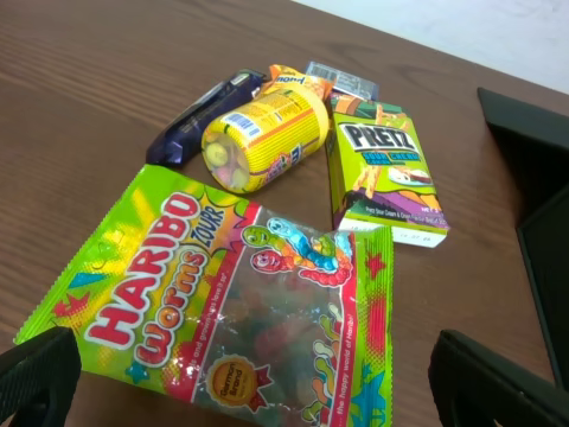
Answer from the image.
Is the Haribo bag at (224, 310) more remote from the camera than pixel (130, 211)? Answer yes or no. No
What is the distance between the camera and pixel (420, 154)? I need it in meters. 0.33 meters
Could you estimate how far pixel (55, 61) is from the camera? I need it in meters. 0.33 meters
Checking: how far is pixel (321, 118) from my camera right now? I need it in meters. 0.30 meters
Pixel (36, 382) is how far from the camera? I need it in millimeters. 75 millimeters
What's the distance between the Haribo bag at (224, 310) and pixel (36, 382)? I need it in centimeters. 13 centimeters
